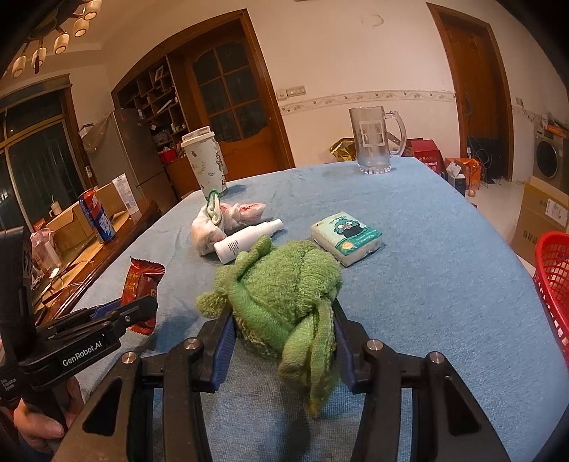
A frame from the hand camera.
In camera coordinates, the surface at (260, 153) has a depth of 233.1cm.
In this image, the surface at (240, 220) is behind the surface at (443, 220) by roughly 9.6cm.
The distance between the lens and the surface at (416, 326) is 13.6cm.
The surface at (416, 326) and the surface at (260, 153) are 248.2cm apart.
When the surface at (388, 185) and the surface at (455, 274) are compared by distance to the camera, the closer is the surface at (455, 274).
Along the camera's viewing axis, the surface at (134, 240) is 46.1cm out.
distance from the surface at (455, 274) to the surface at (443, 220) is roughly 10.9cm
